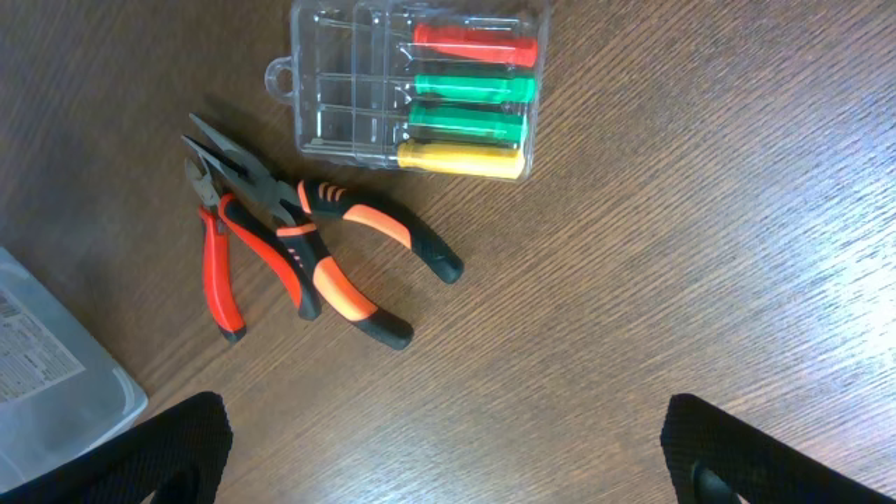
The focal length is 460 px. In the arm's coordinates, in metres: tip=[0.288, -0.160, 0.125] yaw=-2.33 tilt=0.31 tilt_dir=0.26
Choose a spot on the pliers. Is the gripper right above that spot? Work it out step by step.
Pliers: at (303, 200)
Where the gripper would land: (518, 251)
Error right in the picture ~ -0.107 m
Error up in the picture ~ 0.021 m
Picture right, in the arm's axes = (cos(yaw), sin(yaw)) = (cos(-2.33), sin(-2.33)) = (-0.688, -0.725)
Picture up, in the arm's axes = (-sin(yaw), cos(yaw)) = (0.725, -0.688)
Move = error right * picture right + error up * picture up = -0.107 * (-0.688, -0.725) + 0.021 * (0.725, -0.688) = (0.089, 0.063) m
Goal = tip + move = (0.288, -0.160) + (0.089, 0.063) = (0.377, -0.097) m
Length of the move = sqrt(0.089**2 + 0.063**2) = 0.109 m
Lined up (within 0.02 m)? 0.109 >= 0.02, so no
